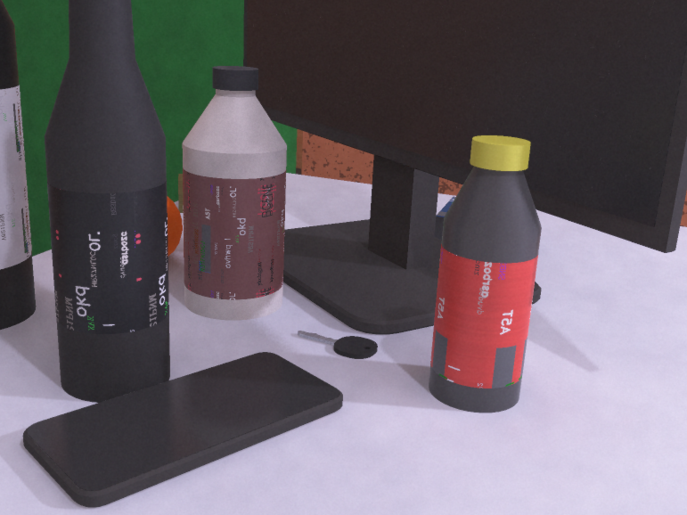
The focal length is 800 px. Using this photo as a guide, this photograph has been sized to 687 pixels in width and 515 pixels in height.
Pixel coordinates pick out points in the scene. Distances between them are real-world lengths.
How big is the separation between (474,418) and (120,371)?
7.49 inches

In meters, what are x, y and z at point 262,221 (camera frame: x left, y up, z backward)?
(0.054, 0.024, -0.527)

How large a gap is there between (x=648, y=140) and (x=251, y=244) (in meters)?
0.252

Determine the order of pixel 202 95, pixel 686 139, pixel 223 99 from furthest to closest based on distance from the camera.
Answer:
pixel 202 95 → pixel 223 99 → pixel 686 139

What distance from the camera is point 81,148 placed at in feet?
1.257

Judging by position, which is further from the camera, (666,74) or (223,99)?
(223,99)

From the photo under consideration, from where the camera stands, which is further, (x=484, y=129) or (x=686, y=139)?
(x=484, y=129)

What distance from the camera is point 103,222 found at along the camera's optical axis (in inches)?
15.55

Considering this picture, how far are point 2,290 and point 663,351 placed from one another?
0.428 m

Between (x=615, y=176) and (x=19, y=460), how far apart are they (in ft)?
1.098

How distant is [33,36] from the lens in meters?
1.779

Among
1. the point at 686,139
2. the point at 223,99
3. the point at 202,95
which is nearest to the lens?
the point at 686,139

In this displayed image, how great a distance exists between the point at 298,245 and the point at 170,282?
120 mm

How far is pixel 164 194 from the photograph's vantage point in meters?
0.419

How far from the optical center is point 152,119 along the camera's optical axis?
15.87 inches

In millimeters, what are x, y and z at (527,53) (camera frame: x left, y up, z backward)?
(-110, 122, -476)

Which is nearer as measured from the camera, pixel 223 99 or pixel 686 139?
pixel 686 139

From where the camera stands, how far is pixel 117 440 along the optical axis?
1.236 feet

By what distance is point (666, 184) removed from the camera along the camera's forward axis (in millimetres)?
407

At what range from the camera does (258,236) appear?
528 millimetres

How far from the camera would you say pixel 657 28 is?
0.400 m

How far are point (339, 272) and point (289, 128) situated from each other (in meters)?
1.159

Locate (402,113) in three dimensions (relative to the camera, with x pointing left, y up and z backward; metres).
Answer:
(-0.043, 0.106, -0.590)
